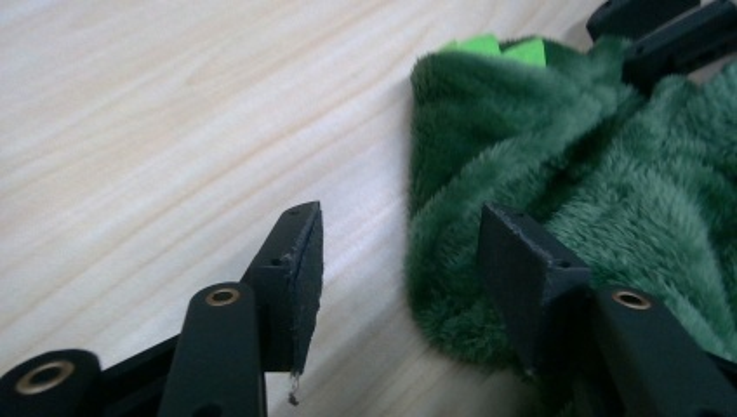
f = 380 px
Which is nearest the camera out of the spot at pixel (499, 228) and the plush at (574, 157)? spot at pixel (499, 228)
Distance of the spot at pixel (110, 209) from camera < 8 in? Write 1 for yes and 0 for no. 1
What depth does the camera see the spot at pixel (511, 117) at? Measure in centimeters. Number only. 13.2
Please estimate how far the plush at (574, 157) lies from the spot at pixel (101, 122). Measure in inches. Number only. 7.2
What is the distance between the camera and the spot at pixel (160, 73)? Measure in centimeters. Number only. 16.8
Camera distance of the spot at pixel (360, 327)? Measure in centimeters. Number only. 12.0
